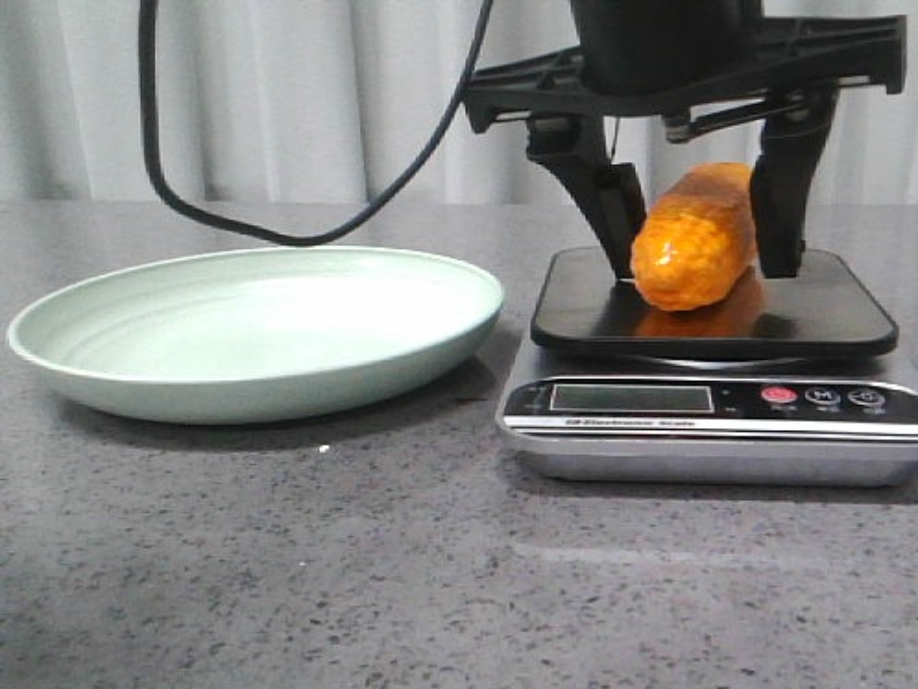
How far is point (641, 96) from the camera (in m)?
0.307
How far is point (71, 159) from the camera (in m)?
0.817
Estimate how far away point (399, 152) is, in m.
0.789
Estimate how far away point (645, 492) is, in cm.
29.2
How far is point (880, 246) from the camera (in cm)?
83.2
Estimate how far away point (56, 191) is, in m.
0.822
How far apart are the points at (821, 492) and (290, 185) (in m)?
0.617
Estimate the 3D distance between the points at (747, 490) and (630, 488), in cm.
3.7
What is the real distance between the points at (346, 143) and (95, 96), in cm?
20.0
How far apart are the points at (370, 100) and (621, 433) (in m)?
0.604
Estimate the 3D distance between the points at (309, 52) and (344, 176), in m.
0.096
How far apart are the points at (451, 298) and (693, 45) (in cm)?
19.8
